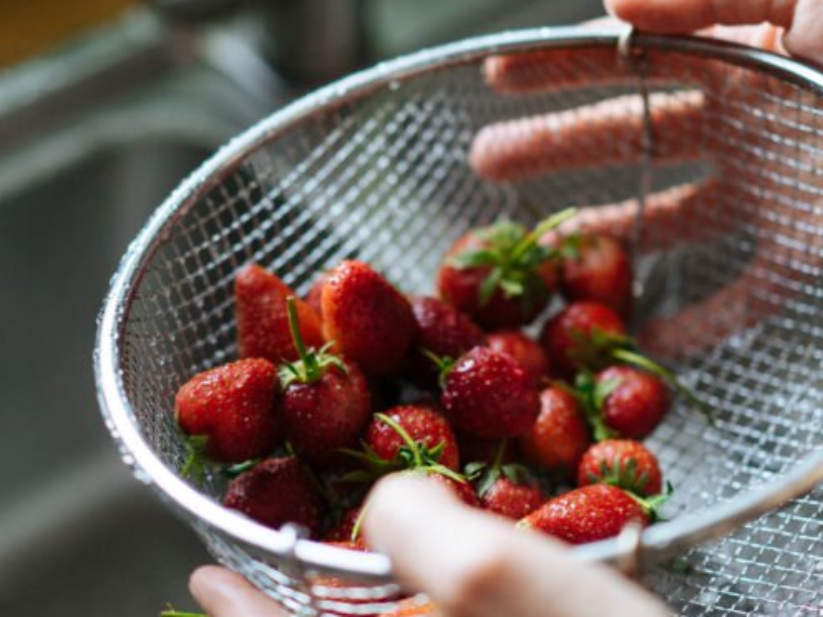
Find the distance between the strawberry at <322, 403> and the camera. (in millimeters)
It's 747 mm away.

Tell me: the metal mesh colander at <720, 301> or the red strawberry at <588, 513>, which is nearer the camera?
The closer one is the red strawberry.

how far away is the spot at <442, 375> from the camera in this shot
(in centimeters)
Maybe 77 cm.

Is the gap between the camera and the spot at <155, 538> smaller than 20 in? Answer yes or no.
no

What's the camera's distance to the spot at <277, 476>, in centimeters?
Roughly 73 cm.

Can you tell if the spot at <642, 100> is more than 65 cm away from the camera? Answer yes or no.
yes

